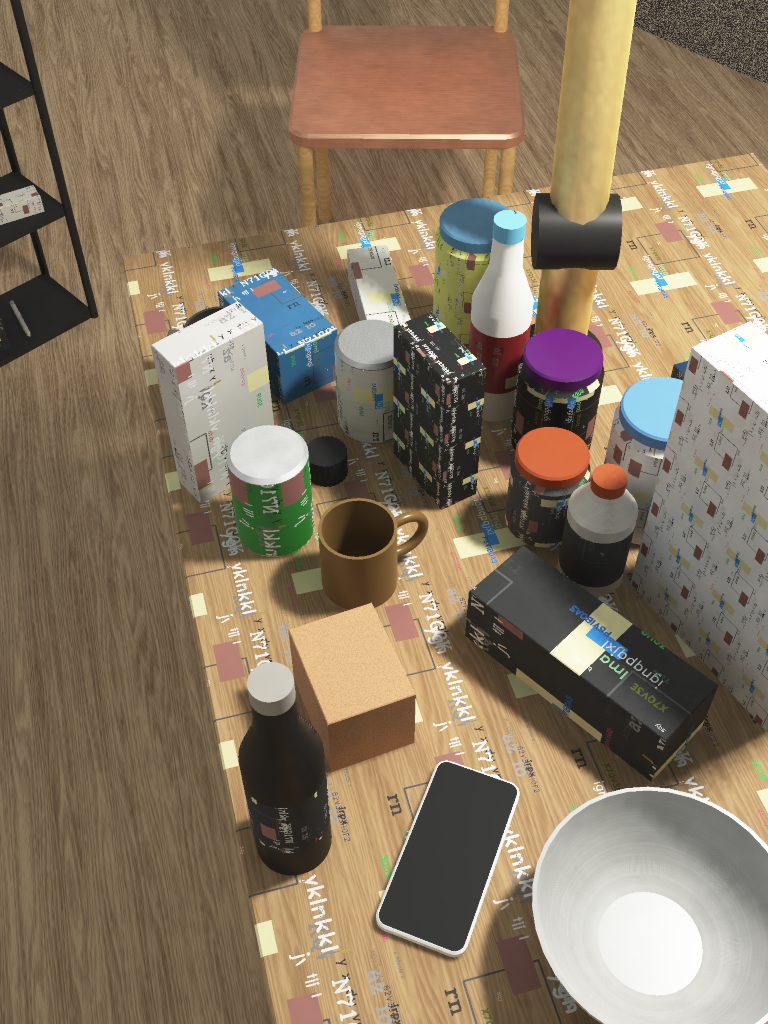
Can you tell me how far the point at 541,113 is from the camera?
9.894ft

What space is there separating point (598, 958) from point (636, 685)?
0.209 m

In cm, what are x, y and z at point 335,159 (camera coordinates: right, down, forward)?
(-12.1, -87.9, 288.2)

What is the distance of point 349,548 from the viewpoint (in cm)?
109.4

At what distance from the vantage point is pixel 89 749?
1816mm

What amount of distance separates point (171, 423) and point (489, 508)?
31.8 centimetres

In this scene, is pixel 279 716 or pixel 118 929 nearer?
pixel 279 716

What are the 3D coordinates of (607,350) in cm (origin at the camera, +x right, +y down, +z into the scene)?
(24.9, -18.0, 128.6)

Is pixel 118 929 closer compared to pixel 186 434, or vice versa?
pixel 186 434

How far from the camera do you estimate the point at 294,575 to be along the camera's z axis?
108.4cm

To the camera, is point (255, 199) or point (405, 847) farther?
point (255, 199)

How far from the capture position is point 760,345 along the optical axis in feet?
2.804

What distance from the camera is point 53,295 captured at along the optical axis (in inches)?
99.27

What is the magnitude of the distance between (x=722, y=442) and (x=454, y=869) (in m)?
0.384

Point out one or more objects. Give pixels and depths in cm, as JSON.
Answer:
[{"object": "cap", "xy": [327, 461], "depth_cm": 113.8}]

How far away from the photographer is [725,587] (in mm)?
941

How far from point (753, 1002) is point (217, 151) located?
8.344 feet

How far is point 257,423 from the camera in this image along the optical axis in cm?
112.3
